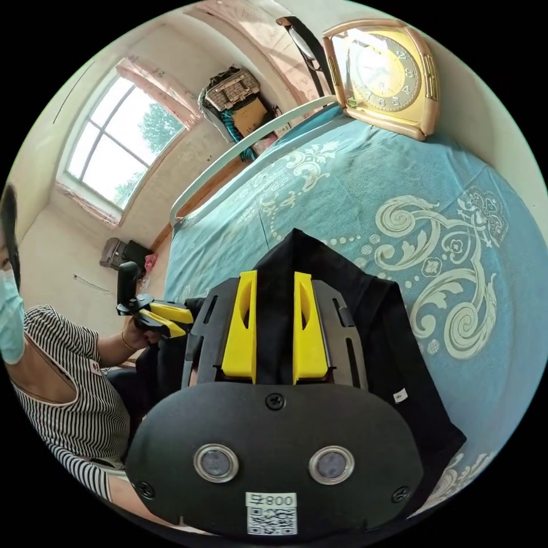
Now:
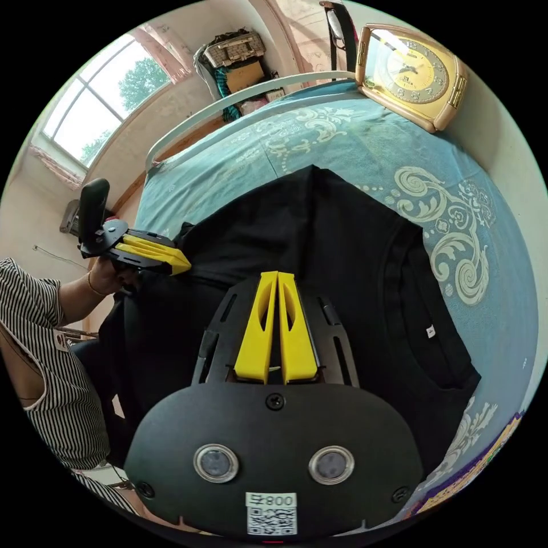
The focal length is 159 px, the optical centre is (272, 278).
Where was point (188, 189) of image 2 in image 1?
[203, 249]
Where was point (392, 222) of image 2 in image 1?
[357, 284]
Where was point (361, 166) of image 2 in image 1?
[340, 214]
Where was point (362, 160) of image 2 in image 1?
[341, 206]
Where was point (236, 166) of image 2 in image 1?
[237, 228]
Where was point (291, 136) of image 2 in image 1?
[281, 189]
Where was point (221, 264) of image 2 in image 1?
hidden
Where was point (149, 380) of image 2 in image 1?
hidden
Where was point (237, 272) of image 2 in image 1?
hidden
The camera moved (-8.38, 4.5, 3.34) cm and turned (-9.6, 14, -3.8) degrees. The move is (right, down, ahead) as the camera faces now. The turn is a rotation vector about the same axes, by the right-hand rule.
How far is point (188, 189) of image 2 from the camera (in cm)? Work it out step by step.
In image 1: (203, 249)
Lens distortion: too large to triangulate
Estimated depth: about 30.8 cm
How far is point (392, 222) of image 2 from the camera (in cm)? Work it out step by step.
In image 1: (357, 284)
Lens distortion: too large to triangulate
Estimated depth: about 15.0 cm
